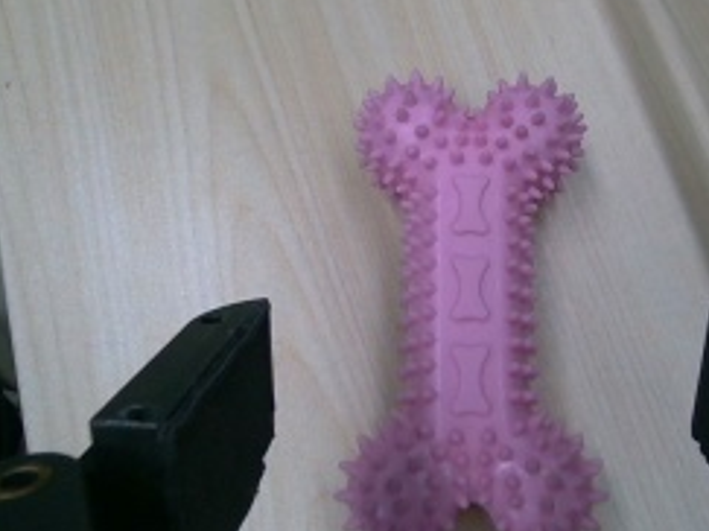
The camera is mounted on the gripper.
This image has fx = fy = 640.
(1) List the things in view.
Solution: Pink spiky bone toy, black gripper fingers, light wooden surface
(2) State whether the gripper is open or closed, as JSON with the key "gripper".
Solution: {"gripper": "open"}
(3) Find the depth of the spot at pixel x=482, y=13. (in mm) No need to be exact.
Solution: about 198mm
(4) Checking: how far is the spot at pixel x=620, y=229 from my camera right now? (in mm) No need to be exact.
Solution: about 172mm
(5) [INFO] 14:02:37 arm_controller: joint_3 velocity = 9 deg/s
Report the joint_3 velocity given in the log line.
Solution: 9 deg/s
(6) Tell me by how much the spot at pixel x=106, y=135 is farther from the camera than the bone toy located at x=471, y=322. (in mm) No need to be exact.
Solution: about 57mm
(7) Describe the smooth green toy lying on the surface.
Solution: The toy on the surface is not smooth and green; it is pink, bone-shaped and covered in small spikes.
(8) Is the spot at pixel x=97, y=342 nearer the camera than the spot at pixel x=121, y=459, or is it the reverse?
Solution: the spot at pixel x=121, y=459
